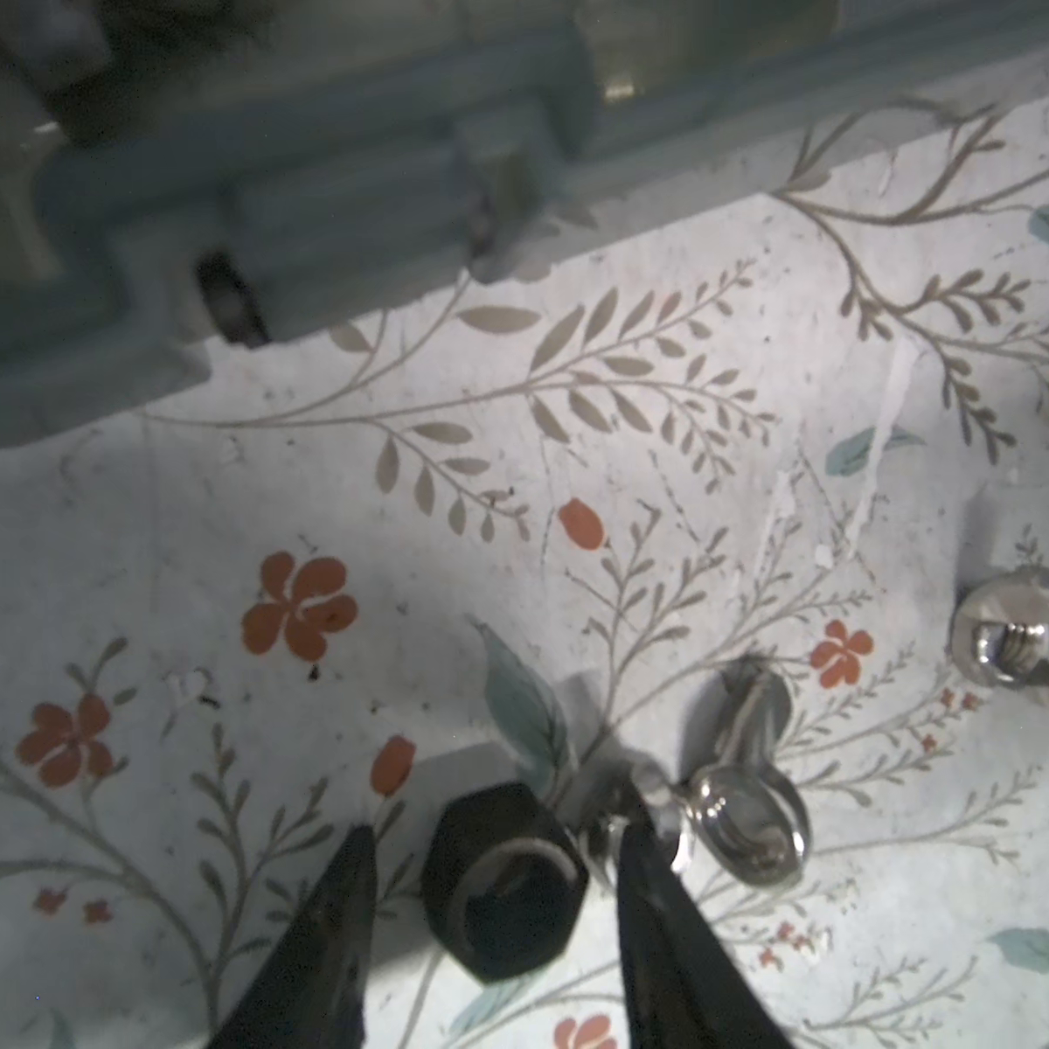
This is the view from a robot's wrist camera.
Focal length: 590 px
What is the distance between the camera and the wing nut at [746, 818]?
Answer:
Measured from the camera, the wing nut at [746, 818] is 10.3 cm away.
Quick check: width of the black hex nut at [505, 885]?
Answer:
The breadth of the black hex nut at [505, 885] is about 2.5 cm.
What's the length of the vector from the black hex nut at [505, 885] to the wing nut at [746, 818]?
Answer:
The direct distance between the black hex nut at [505, 885] and the wing nut at [746, 818] works out to 4.4 cm.
